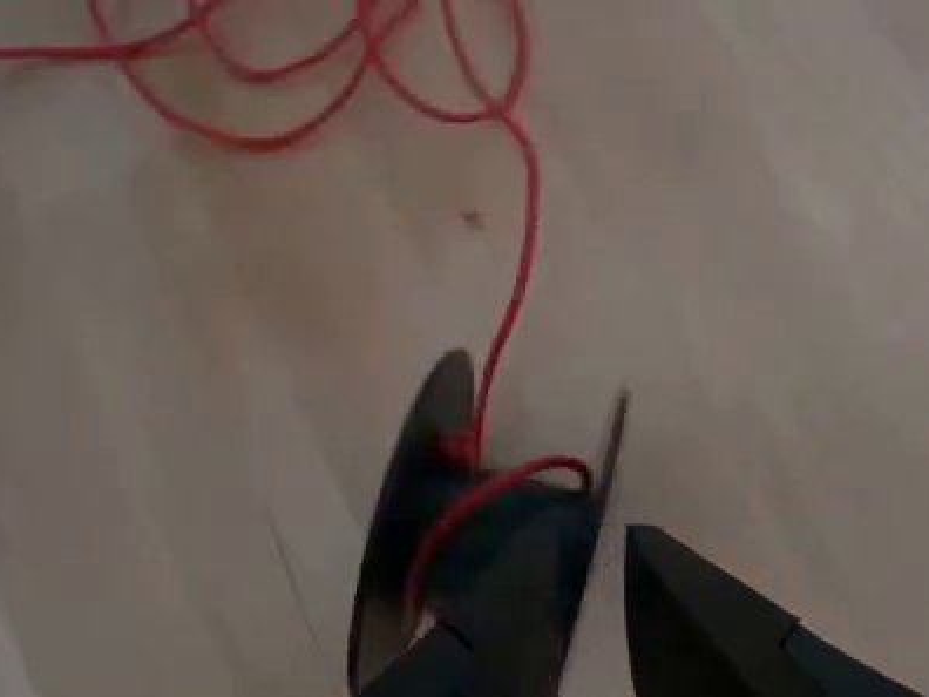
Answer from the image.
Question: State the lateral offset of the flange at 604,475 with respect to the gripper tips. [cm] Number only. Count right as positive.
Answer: +0.9

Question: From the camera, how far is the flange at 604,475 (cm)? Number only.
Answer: 17.3

